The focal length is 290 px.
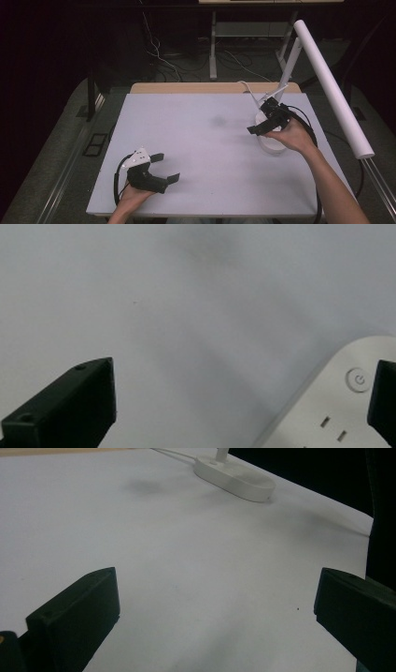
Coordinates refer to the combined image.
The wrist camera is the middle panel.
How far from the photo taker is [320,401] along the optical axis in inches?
6.90

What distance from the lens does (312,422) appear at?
0.171 metres

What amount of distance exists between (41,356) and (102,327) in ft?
0.163

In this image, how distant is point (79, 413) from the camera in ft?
0.246

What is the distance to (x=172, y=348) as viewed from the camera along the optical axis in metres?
0.221

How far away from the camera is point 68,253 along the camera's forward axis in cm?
25.3

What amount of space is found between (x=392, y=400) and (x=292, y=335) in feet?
0.465

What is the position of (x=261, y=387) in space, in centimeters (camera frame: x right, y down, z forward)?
(4.7, 3.8, 20.8)

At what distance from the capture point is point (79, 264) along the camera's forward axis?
0.249 metres

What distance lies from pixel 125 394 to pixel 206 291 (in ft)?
0.335

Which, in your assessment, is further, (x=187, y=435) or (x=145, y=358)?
(x=145, y=358)

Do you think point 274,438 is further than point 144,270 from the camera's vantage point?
No

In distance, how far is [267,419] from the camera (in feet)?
0.657

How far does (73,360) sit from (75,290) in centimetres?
5.9

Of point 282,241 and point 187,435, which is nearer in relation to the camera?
point 187,435

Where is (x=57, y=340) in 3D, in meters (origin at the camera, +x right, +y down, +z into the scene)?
(-0.108, 0.004, 0.226)

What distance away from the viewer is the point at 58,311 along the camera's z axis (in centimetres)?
23.5
